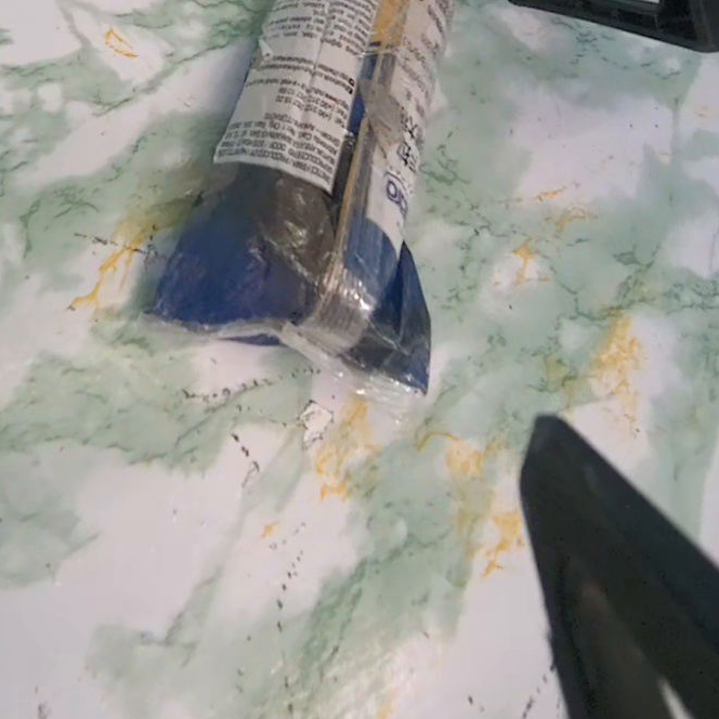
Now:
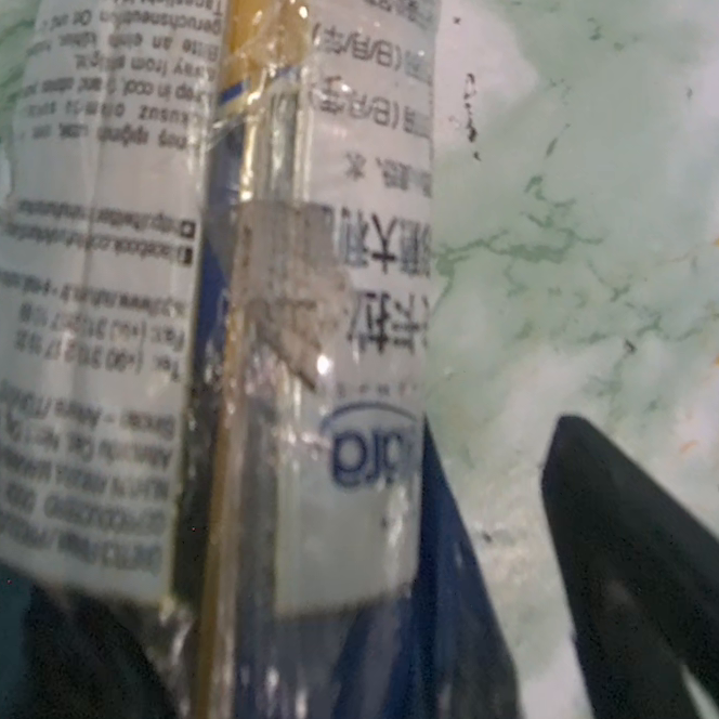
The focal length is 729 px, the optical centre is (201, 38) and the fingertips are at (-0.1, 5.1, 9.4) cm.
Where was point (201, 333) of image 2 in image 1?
[353, 117]
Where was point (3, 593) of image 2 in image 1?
[264, 178]
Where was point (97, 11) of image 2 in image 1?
out of view
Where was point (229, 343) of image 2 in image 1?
[362, 124]
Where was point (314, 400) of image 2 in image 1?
[384, 163]
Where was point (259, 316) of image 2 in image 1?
[373, 120]
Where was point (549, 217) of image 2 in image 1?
[446, 164]
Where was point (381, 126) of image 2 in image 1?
[418, 87]
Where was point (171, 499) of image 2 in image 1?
[338, 165]
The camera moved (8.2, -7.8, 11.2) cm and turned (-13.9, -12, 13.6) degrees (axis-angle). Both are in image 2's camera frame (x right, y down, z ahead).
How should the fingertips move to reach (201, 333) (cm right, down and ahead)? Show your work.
In image 1: (353, 117)
Lens distortion: small
With the camera's turn undone = (353, 117) rotated by (13.9, 12, -13.6) degrees = (518, -121)
Parallax in y = -121 - 333 = -454 px
Pixels from centre = -121 - 38 = -159 px
Depth = (focal length · move down - pixels from centre · move ahead) / parallax = (729 · (-7.8) - (-159) · 11.2) / (-454) = (-5686.2 - (-1780.8)) / (-454) = -3905.4 / (-454) = 8.6 cm
Right of the camera ≈ 0.0 cm
Down from the camera ≈ 3.3 cm
Offset = (right, down, depth) - fingertips = (0.0, 3.3, 8.6) - (-0.1, 5.1, 9.4) = (0.1, -1.8, -0.8) cm
If I closed now, would that point be between the fingertips? no
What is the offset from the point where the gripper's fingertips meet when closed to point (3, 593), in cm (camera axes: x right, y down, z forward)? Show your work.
In image 1: (264, 178)
Lens distortion: small
With the camera's turn undone = (264, 178) rotated by (13.9, 12, -13.6) degrees = (432, -35)
Parallax in y = -35 - 593 = -628 px
Pixels from centre = -35 - 38 = -73 px
Depth = (focal length · move down - pixels from centre · move ahead) / parallax = (729 · (-7.8) - (-73) · 11.2) / (-628) = (-5686.2 - (-817.6)) / (-628) = -4868.6 / (-628) = 7.8 cm
Right of the camera ≈ -2.1 cm
Down from the camera ≈ 5.6 cm
Offset = (right, down, depth) - fingertips = (-2.1, 5.6, 7.8) - (-0.1, 5.1, 9.4) = (-2.0, 0.5, -1.6) cm
If I closed now, would that point be between the fingertips? maybe
